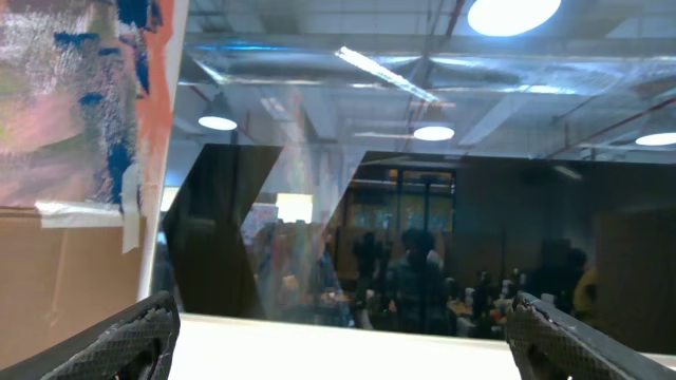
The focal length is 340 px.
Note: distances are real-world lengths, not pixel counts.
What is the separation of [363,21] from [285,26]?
25.2 cm

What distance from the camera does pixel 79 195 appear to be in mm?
628

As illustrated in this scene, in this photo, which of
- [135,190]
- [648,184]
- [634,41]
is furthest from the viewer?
[634,41]

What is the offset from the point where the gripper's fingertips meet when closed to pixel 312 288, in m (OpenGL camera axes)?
(-0.067, -0.200, -0.720)

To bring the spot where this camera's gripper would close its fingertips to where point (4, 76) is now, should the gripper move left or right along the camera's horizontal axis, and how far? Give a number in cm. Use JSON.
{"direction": "left", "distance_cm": 49.5}

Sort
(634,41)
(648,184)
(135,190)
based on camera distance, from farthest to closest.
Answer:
(634,41) > (648,184) > (135,190)

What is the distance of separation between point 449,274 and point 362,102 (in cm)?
48.6

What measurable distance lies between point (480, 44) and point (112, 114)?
1034 mm

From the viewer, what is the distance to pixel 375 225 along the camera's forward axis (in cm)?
83.2

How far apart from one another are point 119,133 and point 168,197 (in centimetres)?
20.1

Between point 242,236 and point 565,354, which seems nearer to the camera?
point 565,354

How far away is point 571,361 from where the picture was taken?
0.225 ft

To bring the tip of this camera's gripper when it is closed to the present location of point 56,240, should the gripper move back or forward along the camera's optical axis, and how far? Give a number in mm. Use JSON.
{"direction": "forward", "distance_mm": 488}

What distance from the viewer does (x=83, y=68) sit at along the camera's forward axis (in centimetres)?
63.1

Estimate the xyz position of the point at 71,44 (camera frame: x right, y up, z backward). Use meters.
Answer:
(-0.481, 0.260, -0.606)

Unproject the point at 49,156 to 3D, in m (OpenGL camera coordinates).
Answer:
(-0.490, 0.057, -0.570)

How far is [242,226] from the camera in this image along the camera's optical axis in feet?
2.770

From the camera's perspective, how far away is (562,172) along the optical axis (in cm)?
84.6

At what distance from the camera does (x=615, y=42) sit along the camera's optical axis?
105.0 cm

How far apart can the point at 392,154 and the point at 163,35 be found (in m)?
0.648

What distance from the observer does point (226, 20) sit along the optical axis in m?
1.089

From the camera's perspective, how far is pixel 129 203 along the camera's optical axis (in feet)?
2.469

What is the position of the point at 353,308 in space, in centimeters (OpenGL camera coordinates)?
(2.9, -27.7, -80.4)

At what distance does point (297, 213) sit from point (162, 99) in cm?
44.8

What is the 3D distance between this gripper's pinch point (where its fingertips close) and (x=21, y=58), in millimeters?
696

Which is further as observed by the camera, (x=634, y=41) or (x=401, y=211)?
(x=634, y=41)
